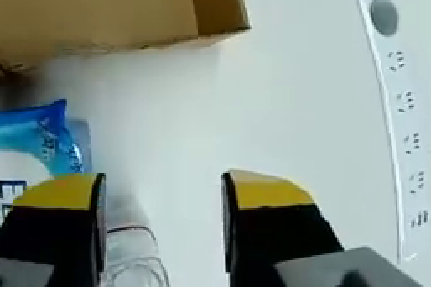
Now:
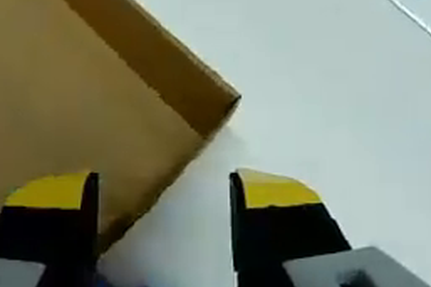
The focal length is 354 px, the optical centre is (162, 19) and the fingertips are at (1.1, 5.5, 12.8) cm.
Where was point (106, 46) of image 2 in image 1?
out of view
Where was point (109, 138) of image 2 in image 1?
out of view
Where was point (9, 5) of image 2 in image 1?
out of view
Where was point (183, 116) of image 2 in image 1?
[197, 15]
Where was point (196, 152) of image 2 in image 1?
[189, 39]
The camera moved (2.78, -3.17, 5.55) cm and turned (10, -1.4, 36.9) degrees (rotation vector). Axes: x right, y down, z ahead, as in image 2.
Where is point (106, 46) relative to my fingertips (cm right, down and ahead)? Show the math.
Match in image 1: out of view, so can't triangulate
Estimated depth ≈ 22.4 cm
Right of the camera = (x - centre x) * depth / focal length = (106 - 162) * 22.4 / 354 = -3.5 cm
Down from the camera = (y - centre y) * depth / focal length = (46 - 19) * 22.4 / 354 = 1.7 cm
Offset = (right, down, depth) - fingertips = (-3.5, 1.7, 22.4) - (1.1, 5.5, 12.8) = (-4.6, -3.8, 9.6) cm
Between the fingers? no
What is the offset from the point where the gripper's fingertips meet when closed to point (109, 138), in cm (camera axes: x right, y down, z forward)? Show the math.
Match in image 1: out of view, so can't triangulate
Estimated depth ≈ 17.6 cm
Right of the camera ≈ -2.8 cm
Down from the camera ≈ 6.2 cm
Offset = (right, down, depth) - fingertips = (-2.8, 6.2, 17.6) - (1.1, 5.5, 12.8) = (-3.9, 0.7, 4.8) cm
Between the fingers? no
